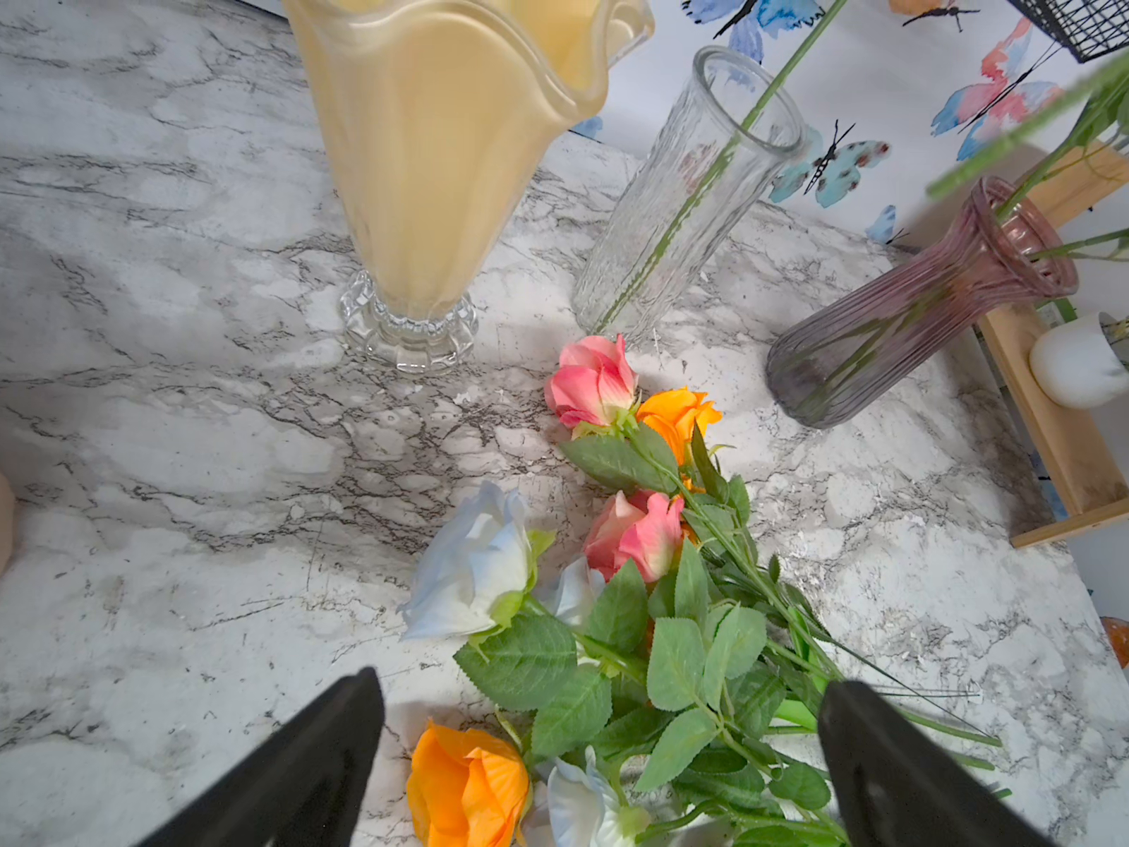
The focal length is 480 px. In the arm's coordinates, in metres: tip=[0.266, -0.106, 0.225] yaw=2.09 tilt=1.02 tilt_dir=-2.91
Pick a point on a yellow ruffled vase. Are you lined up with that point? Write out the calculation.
Yellow ruffled vase: pixel (442, 160)
Where the gripper would land if lowered straight down: (442, 699)
Offset right in the picture ≈ -0.052 m
Offset up in the picture ≈ 0.174 m
Picture right, in the arm's axes = (cos(yaw), sin(yaw)) = (cos(2.09), sin(2.09)) = (-0.496, 0.868)
Picture up, in the arm's axes = (-sin(yaw), cos(yaw)) = (-0.868, -0.496)
Move = offset right * picture right + offset up * picture up = -0.052 * (-0.496, 0.868) + 0.174 * (-0.868, -0.496) = (-0.125, -0.131) m
Goal = tip + move = (0.266, -0.106) + (-0.125, -0.131) = (0.141, -0.237) m
Length of the move = sqrt((-0.125)^2 + (-0.131)^2) = 0.181 m
Lined up (within 0.02 m)? 0.181 >= 0.02, so no
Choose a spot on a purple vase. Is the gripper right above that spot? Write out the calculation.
Purple vase: pixel (919, 301)
Where the gripper would land if lowered straight down: (442, 699)
Offset right in the picture ≈ 0.284 m
Offset up in the picture ≈ 0.245 m
Picture right, in the arm's axes = (cos(yaw), sin(yaw)) = (cos(2.09), sin(2.09)) = (-0.496, 0.868)
Picture up, in the arm's axes = (-sin(yaw), cos(yaw)) = (-0.868, -0.496)
Move = offset right * picture right + offset up * picture up = 0.284 * (-0.496, 0.868) + 0.245 * (-0.868, -0.496) = (-0.354, 0.125) m
Goal = tip + move = (0.266, -0.106) + (-0.354, 0.125) = (-0.088, 0.019) m
Length of the move = sqrt((-0.354)^2 + 0.125^2) = 0.375 m
Lined up (within 0.02 m)? 0.375 >= 0.02, so no
